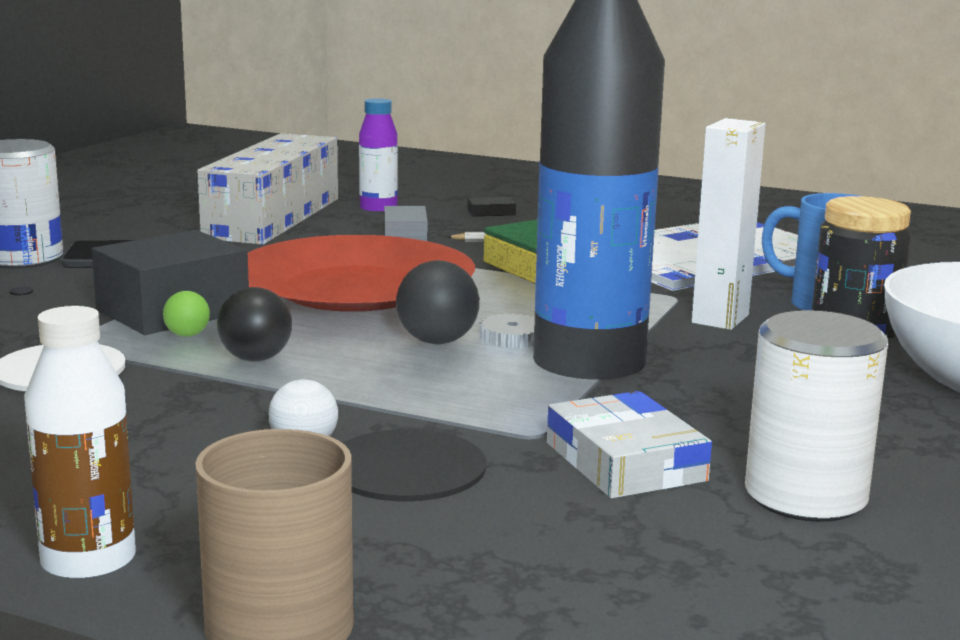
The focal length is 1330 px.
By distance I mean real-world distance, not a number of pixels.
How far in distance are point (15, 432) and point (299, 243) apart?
431 mm

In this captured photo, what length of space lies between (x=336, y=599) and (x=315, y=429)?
22.3 centimetres

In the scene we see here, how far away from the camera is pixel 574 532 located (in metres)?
0.771

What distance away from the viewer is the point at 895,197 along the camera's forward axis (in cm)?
350.0

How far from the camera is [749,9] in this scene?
361.1 centimetres

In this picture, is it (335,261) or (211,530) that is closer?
(211,530)

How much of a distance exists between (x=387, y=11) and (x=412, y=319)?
3471mm

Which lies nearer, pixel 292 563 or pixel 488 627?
pixel 292 563

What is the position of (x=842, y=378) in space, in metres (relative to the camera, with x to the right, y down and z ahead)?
(0.206, 0.033, 0.757)

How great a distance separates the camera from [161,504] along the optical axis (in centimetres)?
79.5

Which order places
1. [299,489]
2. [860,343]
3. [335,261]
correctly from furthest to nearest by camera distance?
[335,261] → [860,343] → [299,489]

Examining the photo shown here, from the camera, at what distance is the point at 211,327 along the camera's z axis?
109.5 cm

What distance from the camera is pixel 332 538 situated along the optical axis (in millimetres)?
632

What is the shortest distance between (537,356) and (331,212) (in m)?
0.523

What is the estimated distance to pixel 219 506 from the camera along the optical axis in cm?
61.7

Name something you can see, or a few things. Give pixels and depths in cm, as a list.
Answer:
- plate (344, 269): 124.6 cm
- ball (254, 324): 98.8 cm

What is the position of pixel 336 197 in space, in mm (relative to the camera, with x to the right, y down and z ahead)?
(-165, -141, 1533)

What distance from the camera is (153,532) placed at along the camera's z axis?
76.2 centimetres
